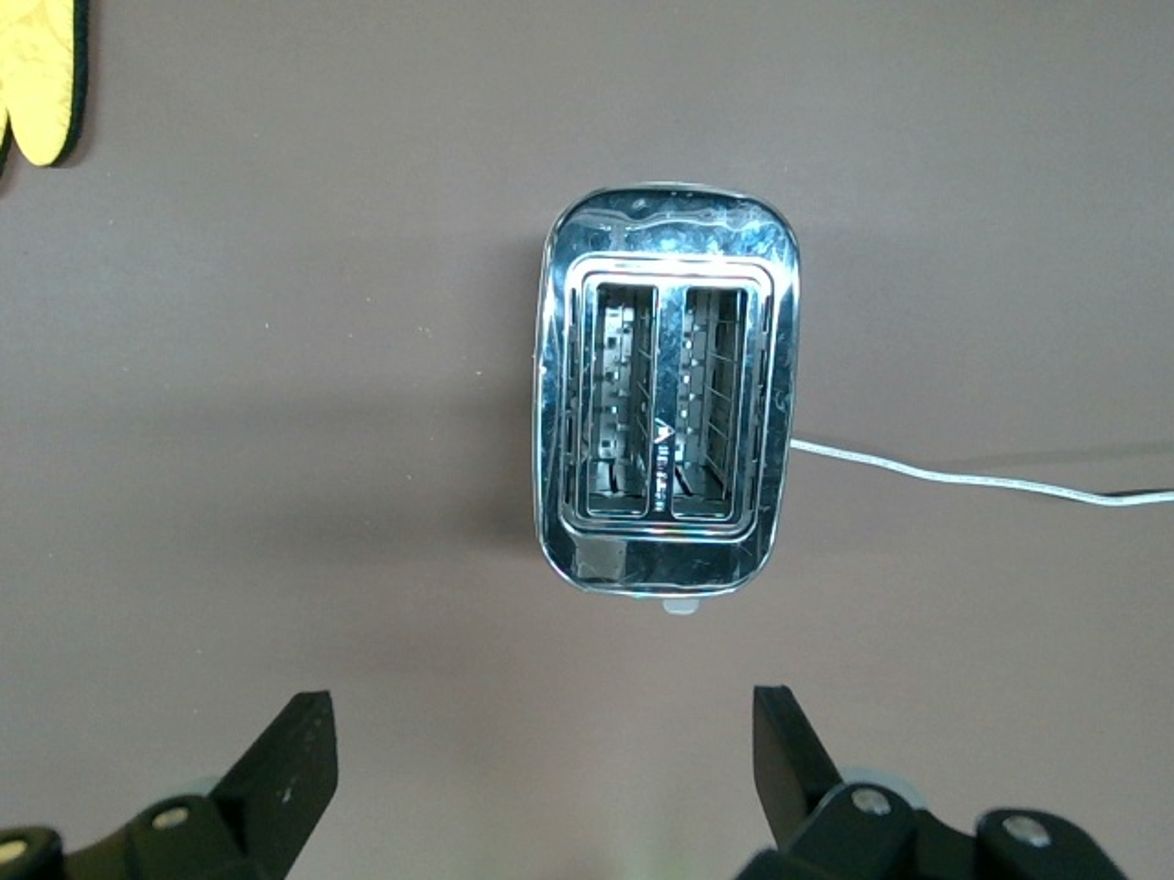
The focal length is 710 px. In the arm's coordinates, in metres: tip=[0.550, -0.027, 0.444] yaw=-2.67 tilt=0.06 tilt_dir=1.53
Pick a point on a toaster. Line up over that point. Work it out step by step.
Toaster: pixel (664, 385)
Going straight down, the gripper lands at: (581, 466)
Offset right in the image ≈ 0.050 m
Offset up in the image ≈ 0.049 m
Image right, in the arm's axes = (cos(yaw), sin(yaw)) = (cos(-2.67), sin(-2.67)) = (-0.891, -0.454)
Image up, in the arm's axes = (-sin(yaw), cos(yaw)) = (0.454, -0.891)
Move = offset right × image right + offset up × image up = 0.050 × (-0.891, -0.454) + 0.049 × (0.454, -0.891) = (-0.022, -0.066) m
Goal = tip + move = (0.550, -0.027) + (-0.022, -0.066) = (0.528, -0.093) m
Length of the move = √((-0.022)² + (-0.066)²) = 0.070 m
Lined up before the move (within 0.02 m)? 0.070 ≥ 0.02, so no
